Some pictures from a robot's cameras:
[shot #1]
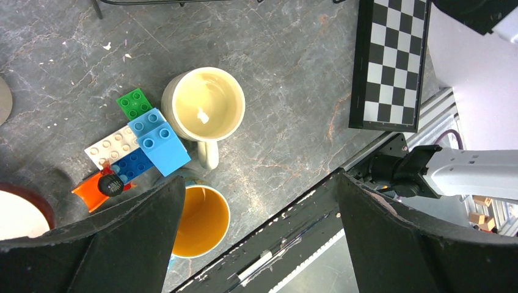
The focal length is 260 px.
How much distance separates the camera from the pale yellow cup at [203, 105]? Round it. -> 0.40 m
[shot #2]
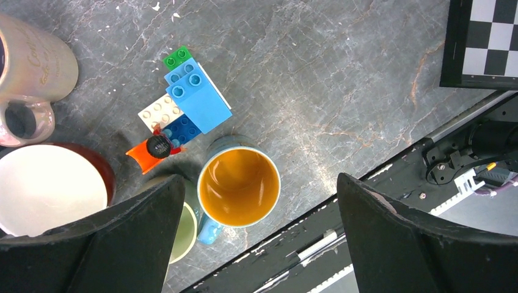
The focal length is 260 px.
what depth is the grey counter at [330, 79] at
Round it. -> 0.38 m
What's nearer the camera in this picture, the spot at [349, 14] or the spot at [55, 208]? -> the spot at [55, 208]
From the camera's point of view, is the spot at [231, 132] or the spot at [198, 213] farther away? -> the spot at [231, 132]
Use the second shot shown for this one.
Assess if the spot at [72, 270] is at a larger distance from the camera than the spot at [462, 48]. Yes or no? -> no
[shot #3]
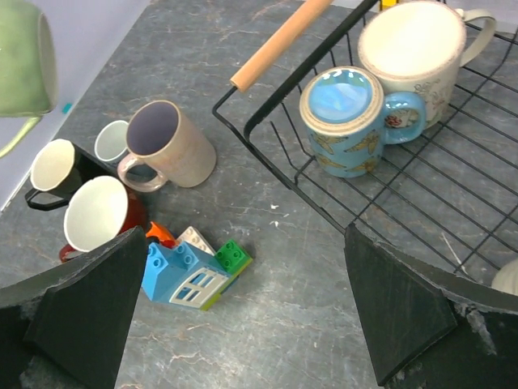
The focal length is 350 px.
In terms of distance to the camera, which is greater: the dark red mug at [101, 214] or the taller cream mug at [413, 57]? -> the dark red mug
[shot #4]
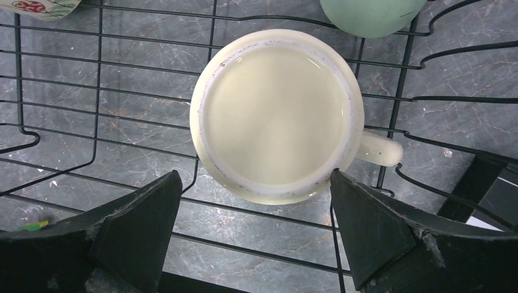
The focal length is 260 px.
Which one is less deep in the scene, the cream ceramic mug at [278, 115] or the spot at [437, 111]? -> the cream ceramic mug at [278, 115]
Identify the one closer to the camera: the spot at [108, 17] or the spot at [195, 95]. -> the spot at [195, 95]
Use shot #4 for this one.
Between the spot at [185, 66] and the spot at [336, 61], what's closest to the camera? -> the spot at [336, 61]
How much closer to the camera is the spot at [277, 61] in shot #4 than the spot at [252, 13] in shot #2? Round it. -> 0.21 m
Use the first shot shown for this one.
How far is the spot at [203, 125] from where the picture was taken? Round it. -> 0.40 m
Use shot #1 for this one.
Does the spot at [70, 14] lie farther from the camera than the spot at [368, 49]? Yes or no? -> no
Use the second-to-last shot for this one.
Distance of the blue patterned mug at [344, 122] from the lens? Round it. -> 0.34 m
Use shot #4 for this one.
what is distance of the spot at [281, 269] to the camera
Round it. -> 0.28 m
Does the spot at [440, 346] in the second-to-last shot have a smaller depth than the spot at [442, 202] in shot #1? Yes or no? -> yes
